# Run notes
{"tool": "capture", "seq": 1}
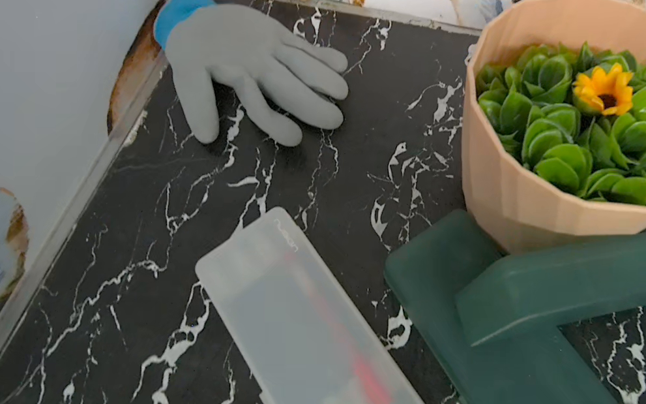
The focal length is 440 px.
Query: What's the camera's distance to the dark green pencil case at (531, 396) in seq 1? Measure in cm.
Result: Seen from the camera, the dark green pencil case at (531, 396) in seq 1 lies at a depth of 23.5 centimetres.
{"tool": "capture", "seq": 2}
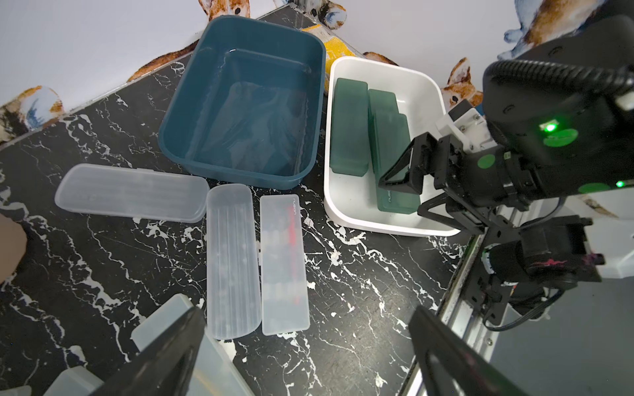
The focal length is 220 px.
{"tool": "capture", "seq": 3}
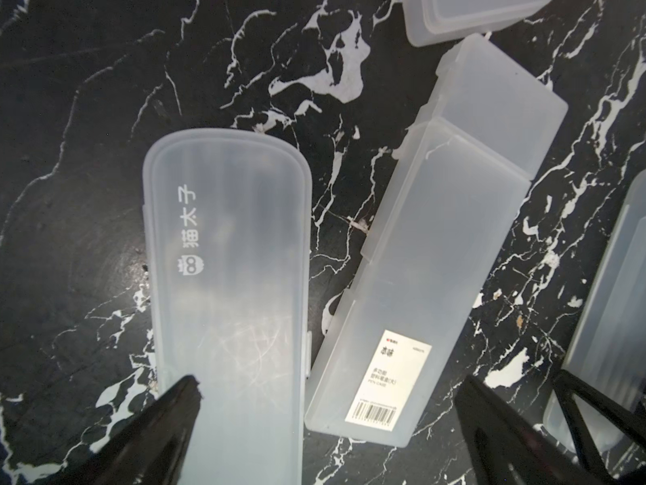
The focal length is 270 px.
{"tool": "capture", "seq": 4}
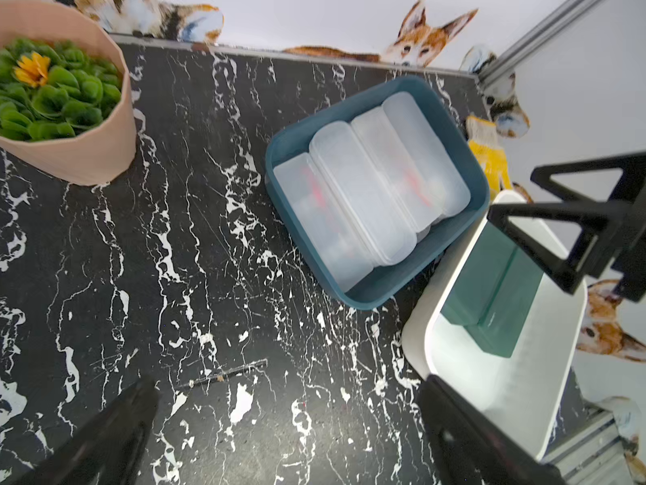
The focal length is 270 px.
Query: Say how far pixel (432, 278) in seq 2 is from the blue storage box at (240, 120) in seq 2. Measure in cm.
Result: The estimated distance from the blue storage box at (240, 120) in seq 2 to pixel (432, 278) in seq 2 is 45.7 centimetres.
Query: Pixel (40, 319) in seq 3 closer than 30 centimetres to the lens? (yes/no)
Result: yes
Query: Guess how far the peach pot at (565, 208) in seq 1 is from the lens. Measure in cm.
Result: Relative to the camera, the peach pot at (565, 208) in seq 1 sits at a depth of 19.0 centimetres.
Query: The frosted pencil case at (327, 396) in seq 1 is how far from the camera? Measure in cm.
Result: The distance from the camera to the frosted pencil case at (327, 396) in seq 1 comes out to 25.7 centimetres.
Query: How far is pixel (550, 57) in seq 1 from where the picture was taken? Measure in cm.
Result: Pixel (550, 57) in seq 1 is at a depth of 22.2 centimetres.
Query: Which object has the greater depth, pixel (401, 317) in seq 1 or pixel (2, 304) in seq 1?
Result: Between pixel (401, 317) in seq 1 and pixel (2, 304) in seq 1, the greater distance from the camera belongs to pixel (2, 304) in seq 1.
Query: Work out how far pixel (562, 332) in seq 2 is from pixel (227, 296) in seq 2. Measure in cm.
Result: The 3D distance between pixel (562, 332) in seq 2 and pixel (227, 296) in seq 2 comes to 57.4 centimetres.
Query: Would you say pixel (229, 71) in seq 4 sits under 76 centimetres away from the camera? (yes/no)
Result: yes
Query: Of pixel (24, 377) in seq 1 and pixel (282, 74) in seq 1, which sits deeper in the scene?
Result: Of the pair pixel (24, 377) in seq 1 and pixel (282, 74) in seq 1, the one farther out is pixel (282, 74) in seq 1.
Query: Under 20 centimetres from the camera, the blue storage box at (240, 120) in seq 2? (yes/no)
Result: no
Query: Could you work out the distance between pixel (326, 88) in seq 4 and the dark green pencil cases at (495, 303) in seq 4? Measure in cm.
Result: The vector from pixel (326, 88) in seq 4 to the dark green pencil cases at (495, 303) in seq 4 has a length of 42.9 centimetres.
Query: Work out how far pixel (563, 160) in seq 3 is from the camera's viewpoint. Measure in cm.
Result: Pixel (563, 160) in seq 3 is at a depth of 17.6 centimetres.
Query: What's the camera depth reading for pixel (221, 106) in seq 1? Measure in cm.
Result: Relative to the camera, pixel (221, 106) in seq 1 sits at a depth of 38.5 centimetres.
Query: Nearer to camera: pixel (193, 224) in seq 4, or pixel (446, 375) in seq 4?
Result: From the camera's viewpoint, the closer of pixel (193, 224) in seq 4 and pixel (446, 375) in seq 4 is pixel (193, 224) in seq 4.
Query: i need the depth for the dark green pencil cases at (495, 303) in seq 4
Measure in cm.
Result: Relative to the camera, the dark green pencil cases at (495, 303) in seq 4 sits at a depth of 45.4 centimetres.
